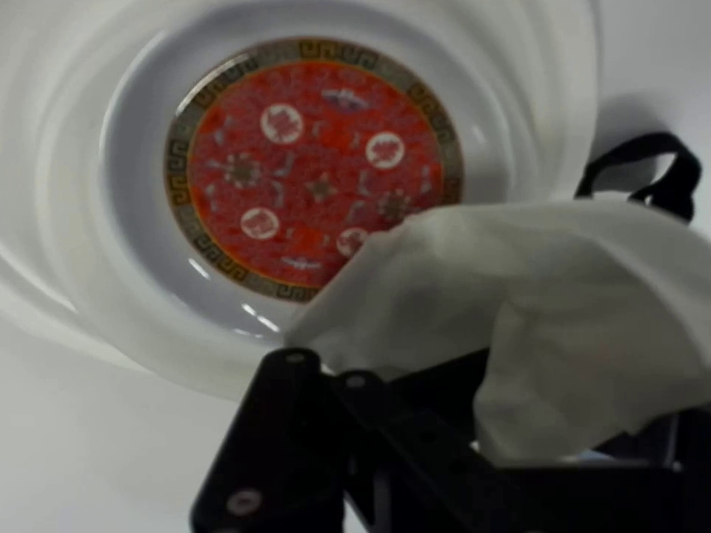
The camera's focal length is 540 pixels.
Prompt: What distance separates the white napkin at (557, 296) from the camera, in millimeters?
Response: 129 millimeters

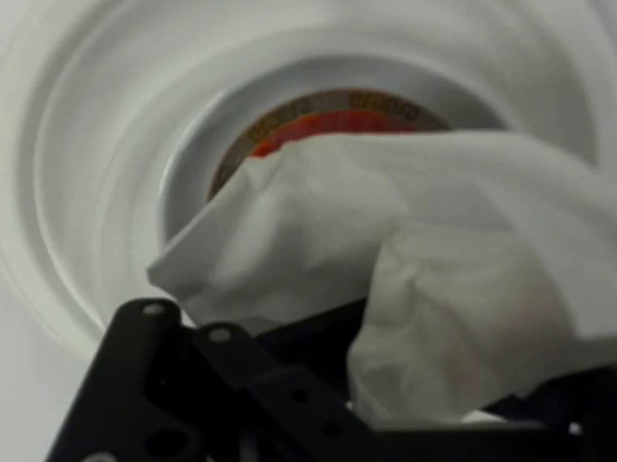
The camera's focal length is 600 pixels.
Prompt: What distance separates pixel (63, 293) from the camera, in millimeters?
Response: 164 millimeters

